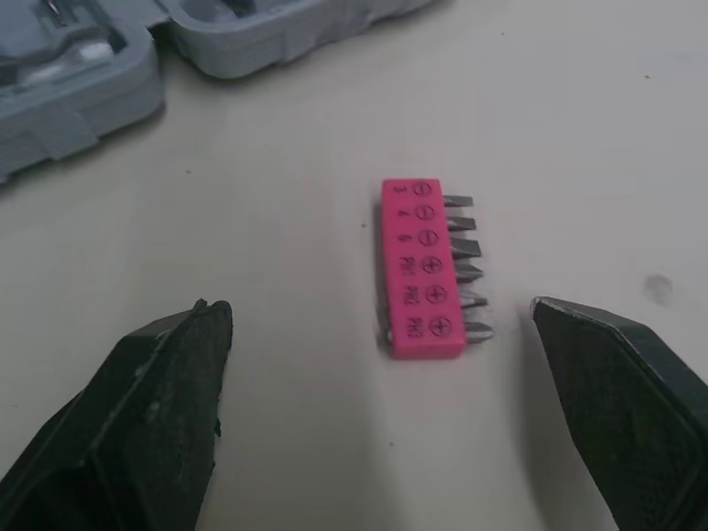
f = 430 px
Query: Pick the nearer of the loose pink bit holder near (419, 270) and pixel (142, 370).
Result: pixel (142, 370)
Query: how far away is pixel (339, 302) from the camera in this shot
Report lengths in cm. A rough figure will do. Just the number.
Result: 10
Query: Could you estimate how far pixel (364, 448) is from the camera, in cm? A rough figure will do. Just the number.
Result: 9
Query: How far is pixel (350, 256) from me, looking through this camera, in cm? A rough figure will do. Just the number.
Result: 11
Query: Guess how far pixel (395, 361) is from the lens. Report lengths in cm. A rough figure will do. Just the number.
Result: 10
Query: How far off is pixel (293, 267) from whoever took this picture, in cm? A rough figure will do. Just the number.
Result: 11
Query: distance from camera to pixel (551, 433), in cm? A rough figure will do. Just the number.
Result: 9
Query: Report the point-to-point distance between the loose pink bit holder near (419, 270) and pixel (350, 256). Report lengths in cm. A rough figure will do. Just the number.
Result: 2
